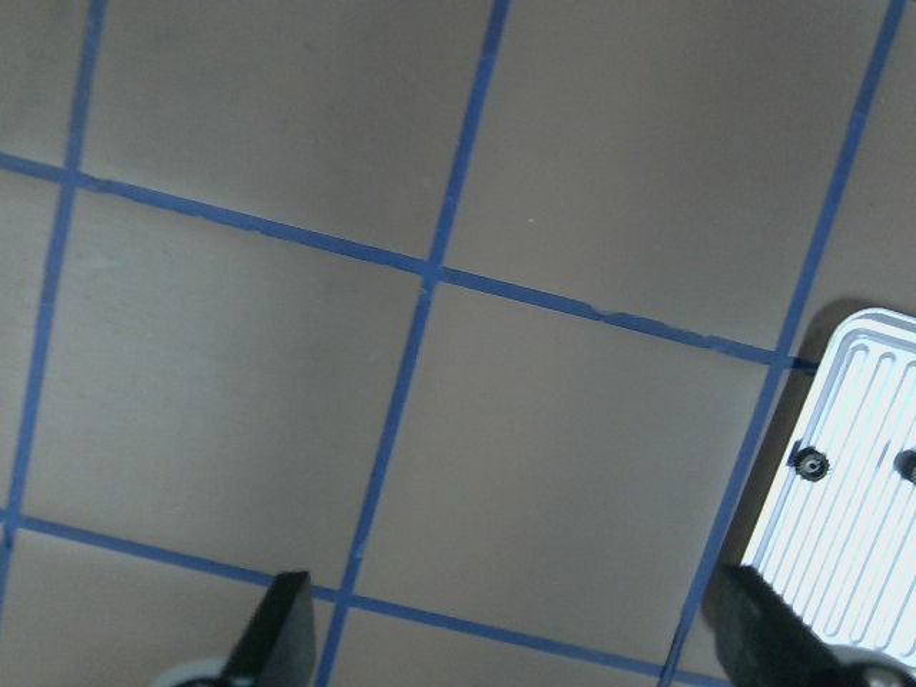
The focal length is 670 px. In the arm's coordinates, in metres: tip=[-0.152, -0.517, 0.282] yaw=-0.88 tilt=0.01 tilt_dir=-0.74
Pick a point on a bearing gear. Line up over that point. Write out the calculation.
Bearing gear: at (810, 461)
Spot straight below the gripper: (473, 383)
Error right in the picture ≈ 0.224 m
Error up in the picture ≈ -0.057 m
Picture right, in the arm's axes = (cos(yaw), sin(yaw)) = (cos(-0.88), sin(-0.88)) = (0.637, -0.771)
Picture up, in the arm's axes = (-sin(yaw), cos(yaw)) = (0.771, 0.637)
Move = error right × picture right + error up × picture up = 0.224 × (0.637, -0.771) + (-0.057) × (0.771, 0.637) = (0.099, -0.209) m
Goal = tip + move = (-0.152, -0.517) + (0.099, -0.209) = (-0.053, -0.726) m
Distance to move = √(0.099² + (-0.209)²) = 0.231 m
Lined up to begin with (within 0.02 m)? 0.231 ≥ 0.02, so no
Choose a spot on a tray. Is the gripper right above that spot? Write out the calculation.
Tray: at (859, 401)
Spot straight below the gripper: (473, 383)
Error right in the picture ≈ 0.260 m
Error up in the picture ≈ -0.019 m
Picture right, in the arm's axes = (cos(yaw), sin(yaw)) = (cos(-0.88), sin(-0.88)) = (0.637, -0.771)
Picture up, in the arm's axes = (-sin(yaw), cos(yaw)) = (0.771, 0.637)
Move = error right × picture right + error up × picture up = 0.260 × (0.637, -0.771) + (-0.019) × (0.771, 0.637) = (0.151, -0.213) m
Goal = tip + move = (-0.152, -0.517) + (0.151, -0.213) = (-0.001, -0.730) m
Distance to move = √(0.151² + (-0.213)²) = 0.261 m
Lined up (within 0.02 m)? 0.261 ≥ 0.02, so no
